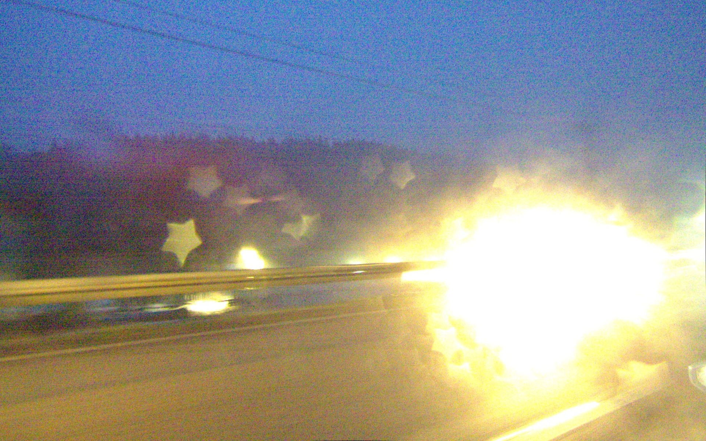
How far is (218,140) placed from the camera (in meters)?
22.0

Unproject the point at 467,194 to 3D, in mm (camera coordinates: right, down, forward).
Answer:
(3059, -739, 9929)

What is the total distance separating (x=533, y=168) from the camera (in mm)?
9154

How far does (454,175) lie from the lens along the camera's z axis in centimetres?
994

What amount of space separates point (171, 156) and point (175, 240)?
6631 mm

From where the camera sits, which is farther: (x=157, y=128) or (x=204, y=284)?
(x=157, y=128)

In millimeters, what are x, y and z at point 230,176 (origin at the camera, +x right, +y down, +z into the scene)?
(-7751, -2793, 22466)

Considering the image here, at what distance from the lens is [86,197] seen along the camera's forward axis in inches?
829

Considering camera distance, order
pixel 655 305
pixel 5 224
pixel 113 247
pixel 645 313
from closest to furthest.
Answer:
pixel 645 313 < pixel 655 305 < pixel 5 224 < pixel 113 247

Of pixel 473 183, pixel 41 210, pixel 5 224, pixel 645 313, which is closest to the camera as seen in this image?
pixel 645 313

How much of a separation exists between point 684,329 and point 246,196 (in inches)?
782

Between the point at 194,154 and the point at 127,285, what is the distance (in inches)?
740

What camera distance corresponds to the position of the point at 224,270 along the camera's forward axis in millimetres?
5784

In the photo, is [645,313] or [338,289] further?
[338,289]

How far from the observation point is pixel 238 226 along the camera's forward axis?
20.9 metres

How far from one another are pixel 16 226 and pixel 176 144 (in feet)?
28.9

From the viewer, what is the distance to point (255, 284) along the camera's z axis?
6.03 m

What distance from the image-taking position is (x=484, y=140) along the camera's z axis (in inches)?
378

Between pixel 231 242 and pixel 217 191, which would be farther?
pixel 231 242

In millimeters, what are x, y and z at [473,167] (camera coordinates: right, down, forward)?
(3186, -1452, 9821)

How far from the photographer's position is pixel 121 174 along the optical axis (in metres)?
19.2

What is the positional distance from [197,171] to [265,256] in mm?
18444

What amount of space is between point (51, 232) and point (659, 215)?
2269 cm
